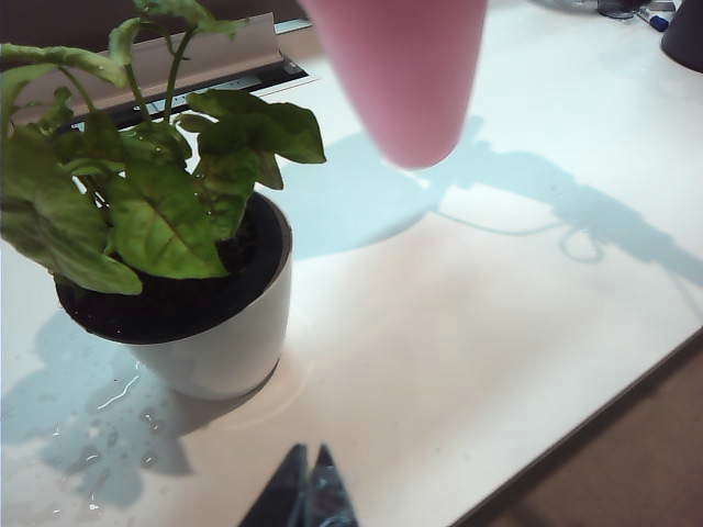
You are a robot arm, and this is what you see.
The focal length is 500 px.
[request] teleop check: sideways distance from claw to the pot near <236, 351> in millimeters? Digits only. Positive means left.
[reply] 70
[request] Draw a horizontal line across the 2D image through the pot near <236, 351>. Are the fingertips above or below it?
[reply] below
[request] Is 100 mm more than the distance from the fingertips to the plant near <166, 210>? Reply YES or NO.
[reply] NO
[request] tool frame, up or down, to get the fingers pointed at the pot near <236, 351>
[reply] down
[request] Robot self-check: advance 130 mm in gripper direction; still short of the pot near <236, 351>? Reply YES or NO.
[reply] YES
